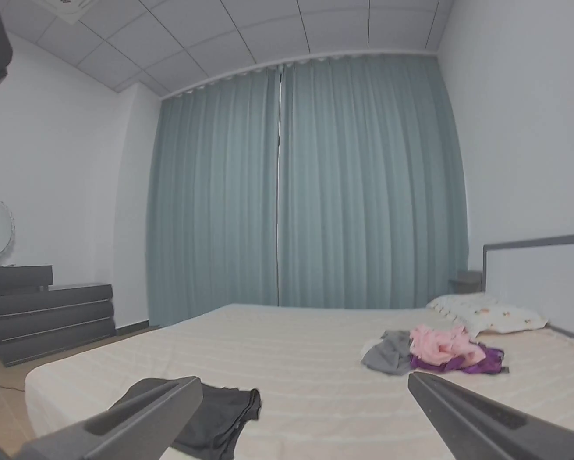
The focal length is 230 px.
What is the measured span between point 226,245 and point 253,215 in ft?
1.300

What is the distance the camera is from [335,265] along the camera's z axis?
1.899m

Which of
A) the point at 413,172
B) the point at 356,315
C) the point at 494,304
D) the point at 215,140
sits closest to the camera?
the point at 494,304

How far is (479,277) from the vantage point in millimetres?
1354

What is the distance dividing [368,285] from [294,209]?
3.037ft

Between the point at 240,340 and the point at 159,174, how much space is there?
2.456m

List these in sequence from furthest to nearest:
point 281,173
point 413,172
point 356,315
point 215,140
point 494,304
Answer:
point 215,140 → point 281,173 → point 413,172 → point 356,315 → point 494,304

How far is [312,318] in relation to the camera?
128.0cm

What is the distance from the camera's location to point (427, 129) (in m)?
1.833

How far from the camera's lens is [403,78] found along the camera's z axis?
1.954m

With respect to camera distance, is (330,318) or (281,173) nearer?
(330,318)

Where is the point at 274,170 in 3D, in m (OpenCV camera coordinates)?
(-0.119, -0.564, 2.160)

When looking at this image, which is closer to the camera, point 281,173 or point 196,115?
point 281,173

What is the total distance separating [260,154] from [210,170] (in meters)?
0.576

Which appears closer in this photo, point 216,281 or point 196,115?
point 216,281

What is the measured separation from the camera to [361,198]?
1908 mm

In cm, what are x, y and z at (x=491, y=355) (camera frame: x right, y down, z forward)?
(65.8, 37.6, 48.9)

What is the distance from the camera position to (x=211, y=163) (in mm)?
2379

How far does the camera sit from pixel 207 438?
306 millimetres

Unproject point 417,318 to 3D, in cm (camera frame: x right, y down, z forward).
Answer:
(76.5, 49.4, 113.7)

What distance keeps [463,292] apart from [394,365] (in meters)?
1.459

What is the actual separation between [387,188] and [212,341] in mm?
1751

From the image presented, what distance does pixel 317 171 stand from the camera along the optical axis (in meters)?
2.043
